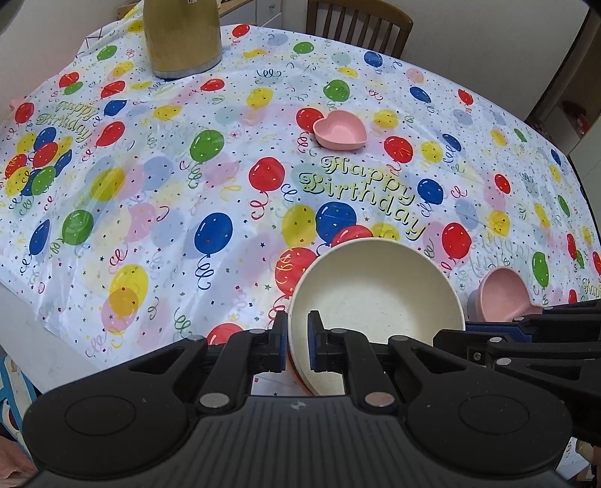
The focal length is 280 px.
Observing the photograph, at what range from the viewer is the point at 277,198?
0.284 meters

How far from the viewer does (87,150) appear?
29.6 cm

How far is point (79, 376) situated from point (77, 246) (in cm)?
14.0

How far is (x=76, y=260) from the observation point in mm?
238

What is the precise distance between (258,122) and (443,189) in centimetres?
25.4

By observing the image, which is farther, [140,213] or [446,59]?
[446,59]

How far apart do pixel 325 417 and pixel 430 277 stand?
14.1 cm

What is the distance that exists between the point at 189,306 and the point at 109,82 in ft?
1.486

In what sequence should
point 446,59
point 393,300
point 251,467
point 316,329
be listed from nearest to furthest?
point 251,467, point 316,329, point 393,300, point 446,59

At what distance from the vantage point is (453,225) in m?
0.301

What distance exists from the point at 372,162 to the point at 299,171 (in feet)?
0.308

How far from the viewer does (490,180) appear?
1.142 feet

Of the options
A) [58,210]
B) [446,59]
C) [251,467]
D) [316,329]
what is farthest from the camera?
[446,59]

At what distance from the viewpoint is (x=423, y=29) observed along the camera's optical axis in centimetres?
80.0

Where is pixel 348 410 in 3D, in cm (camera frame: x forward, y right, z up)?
(5.6, 1.2, -3.6)

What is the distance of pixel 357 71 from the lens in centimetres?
43.6

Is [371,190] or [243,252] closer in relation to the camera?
[243,252]

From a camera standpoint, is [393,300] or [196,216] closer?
[393,300]

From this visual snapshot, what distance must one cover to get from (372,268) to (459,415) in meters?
0.138

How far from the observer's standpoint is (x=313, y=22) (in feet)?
2.963

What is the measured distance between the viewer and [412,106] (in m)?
0.400

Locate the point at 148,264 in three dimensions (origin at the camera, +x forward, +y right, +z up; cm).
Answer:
(25.0, -14.7, -1.4)

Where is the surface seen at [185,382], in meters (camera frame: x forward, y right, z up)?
(0.071, -0.033, -0.039)
